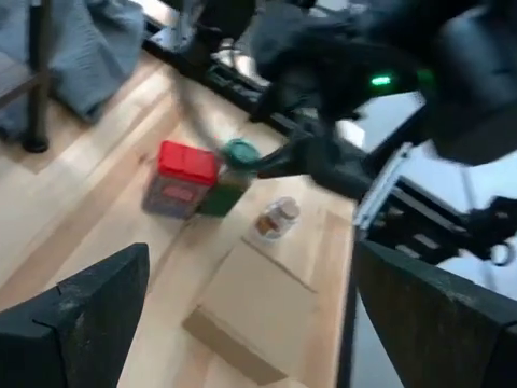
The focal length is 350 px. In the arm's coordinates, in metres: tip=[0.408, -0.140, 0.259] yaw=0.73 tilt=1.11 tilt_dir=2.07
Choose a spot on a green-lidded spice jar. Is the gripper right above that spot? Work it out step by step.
Green-lidded spice jar: pixel (234, 181)
Where the gripper would land: below the picture
Gap right in the picture: about 0.085 m
Gap up in the picture: about 0.210 m
Picture right, in the arm's axes = (cos(yaw), sin(yaw)) = (cos(0.73), sin(0.73)) = (0.745, 0.667)
Picture up, in the arm's axes = (-sin(yaw), cos(yaw)) = (-0.667, 0.745)
Move = gap right * picture right + gap up * picture up = 0.085 * (0.745, 0.667) + 0.210 * (-0.667, 0.745) = (-0.077, 0.213) m
New position = tip + move = (0.408, -0.140) + (-0.077, 0.213) = (0.331, 0.073) m
Distance to move = sqrt((-0.077)^2 + 0.213^2) = 0.226 m
Lined up (within 0.02 m)? 0.226 >= 0.02, so no
